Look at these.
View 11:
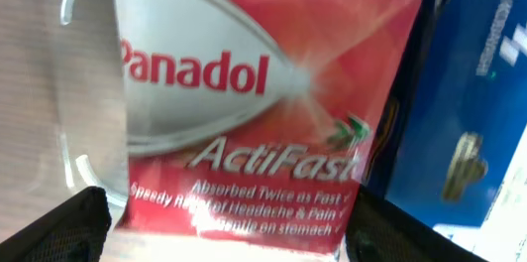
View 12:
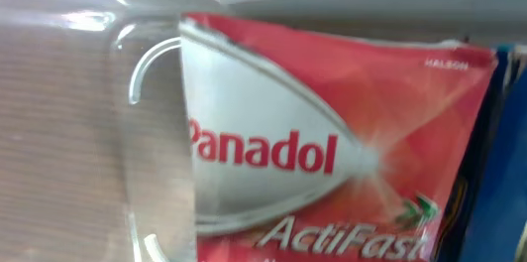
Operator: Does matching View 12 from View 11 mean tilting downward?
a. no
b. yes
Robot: a
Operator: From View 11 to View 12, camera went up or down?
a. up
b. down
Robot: a
